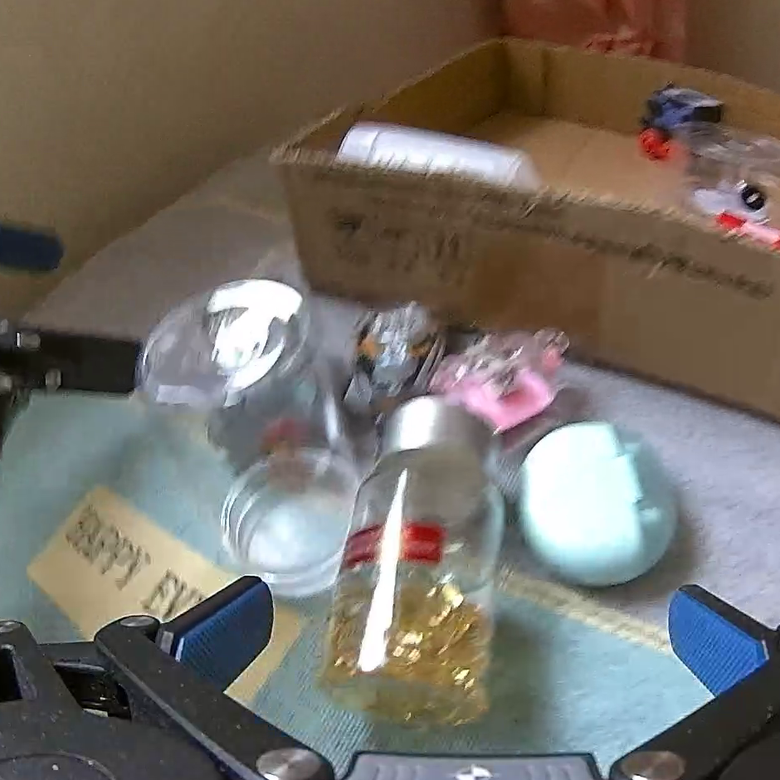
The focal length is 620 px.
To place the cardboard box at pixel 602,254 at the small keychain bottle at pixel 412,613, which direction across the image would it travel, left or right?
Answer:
Left.
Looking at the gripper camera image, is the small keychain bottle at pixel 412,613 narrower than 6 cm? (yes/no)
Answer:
Yes.
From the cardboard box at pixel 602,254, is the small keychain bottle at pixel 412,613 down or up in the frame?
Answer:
Down.
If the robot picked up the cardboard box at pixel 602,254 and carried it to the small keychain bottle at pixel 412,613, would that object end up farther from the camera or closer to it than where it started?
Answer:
Closer.
